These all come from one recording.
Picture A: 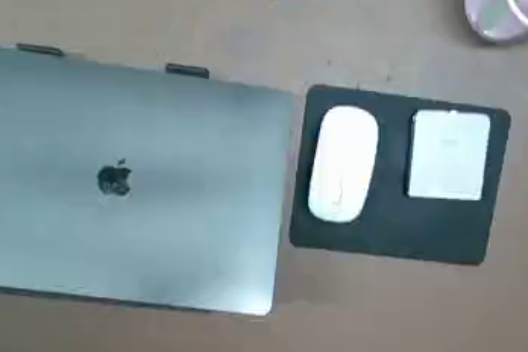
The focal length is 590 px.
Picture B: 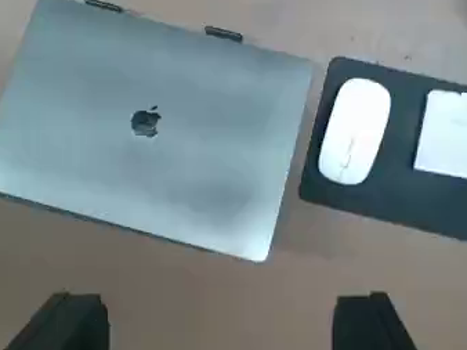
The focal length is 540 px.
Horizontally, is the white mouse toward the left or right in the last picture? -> right
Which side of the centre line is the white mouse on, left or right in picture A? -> right
